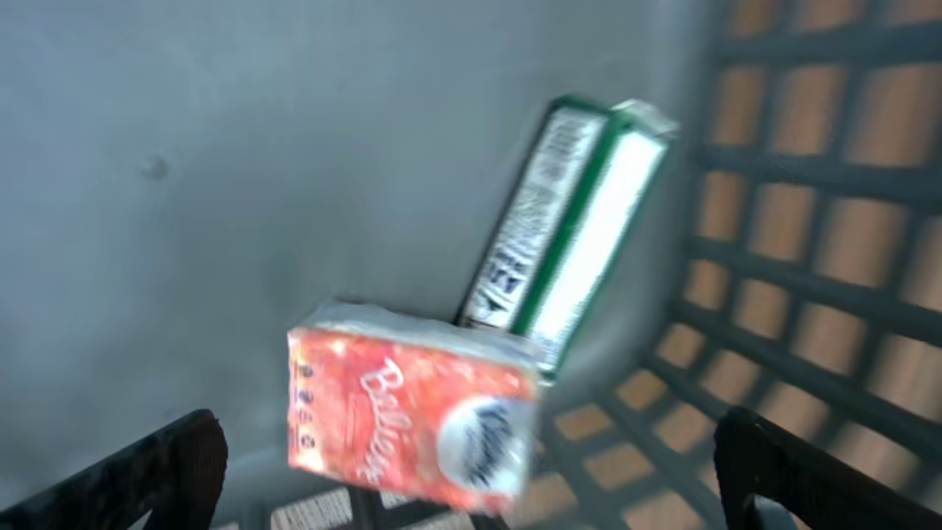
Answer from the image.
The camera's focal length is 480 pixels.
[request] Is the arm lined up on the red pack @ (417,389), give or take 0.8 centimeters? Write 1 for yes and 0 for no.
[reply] 0
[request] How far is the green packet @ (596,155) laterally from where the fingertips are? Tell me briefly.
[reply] Maybe 4 centimeters right.
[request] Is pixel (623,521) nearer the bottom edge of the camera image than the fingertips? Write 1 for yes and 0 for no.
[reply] 1.
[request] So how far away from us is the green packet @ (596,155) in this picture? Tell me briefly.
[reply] Looks like 15 centimeters.
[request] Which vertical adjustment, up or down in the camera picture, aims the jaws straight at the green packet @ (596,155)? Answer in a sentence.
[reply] Move up in the image.
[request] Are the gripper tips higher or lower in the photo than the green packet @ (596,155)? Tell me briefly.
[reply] In the photo, the gripper tips appear lower than the green packet @ (596,155).
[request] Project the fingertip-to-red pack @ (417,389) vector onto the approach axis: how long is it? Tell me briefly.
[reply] About 3 centimeters, forward only.
